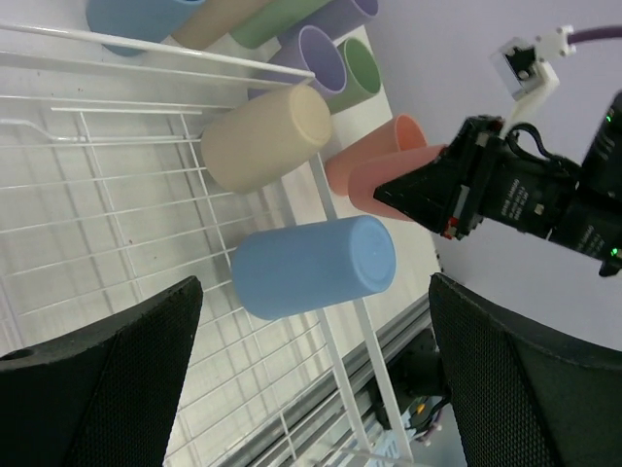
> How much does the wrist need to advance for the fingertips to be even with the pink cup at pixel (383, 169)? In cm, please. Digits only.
22.0
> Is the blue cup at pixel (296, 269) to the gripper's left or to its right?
left
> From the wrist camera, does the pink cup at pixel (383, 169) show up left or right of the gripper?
right
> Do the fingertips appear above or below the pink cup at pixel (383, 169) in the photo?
below
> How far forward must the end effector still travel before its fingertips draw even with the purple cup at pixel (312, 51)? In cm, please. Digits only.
37.2
